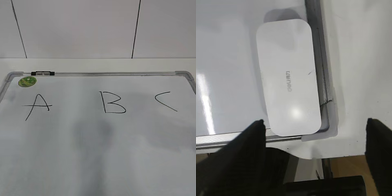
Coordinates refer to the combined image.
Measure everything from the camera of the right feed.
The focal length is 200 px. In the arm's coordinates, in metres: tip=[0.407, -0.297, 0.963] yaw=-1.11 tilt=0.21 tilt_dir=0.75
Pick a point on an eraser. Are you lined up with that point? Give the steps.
Eraser: pixel (289, 77)
Where the gripper would land: (318, 92)
Offset right in the picture ≈ -0.033 m
Offset up in the picture ≈ 0.016 m
Picture right, in the arm's axes = (cos(yaw), sin(yaw)) = (cos(-1.11), sin(-1.11)) = (0.445, -0.896)
Picture up, in the arm's axes = (-sin(yaw), cos(yaw)) = (0.896, 0.445)
Move = offset right * picture right + offset up * picture up = -0.033 * (0.445, -0.896) + 0.016 * (0.896, 0.445) = (0.000, 0.037) m
Goal = tip + move = (0.407, -0.297) + (0.000, 0.037) = (0.407, -0.260) m
Length of the move = sqrt(0.000^2 + 0.037^2) = 0.037 m
Lined up (within 0.02 m)? 0.037 >= 0.02, so no
